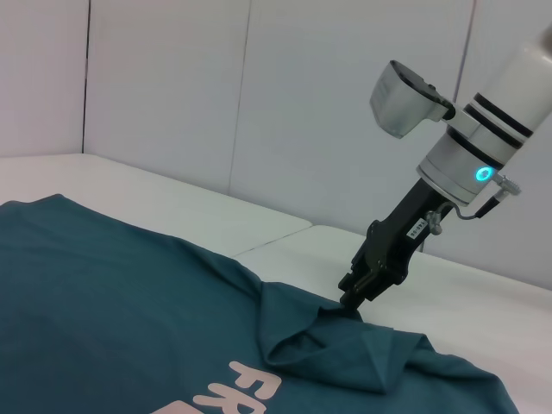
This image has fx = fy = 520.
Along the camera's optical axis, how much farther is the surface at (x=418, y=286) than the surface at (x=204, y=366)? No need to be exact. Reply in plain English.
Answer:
27 cm more distance.
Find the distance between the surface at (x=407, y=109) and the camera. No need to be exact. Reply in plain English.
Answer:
I'd say 44 cm.
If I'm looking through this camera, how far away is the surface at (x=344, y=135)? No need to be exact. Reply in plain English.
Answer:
It's roughly 90 cm from the lens.
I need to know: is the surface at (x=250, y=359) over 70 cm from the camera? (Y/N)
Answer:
N.
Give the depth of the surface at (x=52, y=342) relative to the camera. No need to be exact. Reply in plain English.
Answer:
About 43 cm.
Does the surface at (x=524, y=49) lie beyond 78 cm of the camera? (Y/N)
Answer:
N.
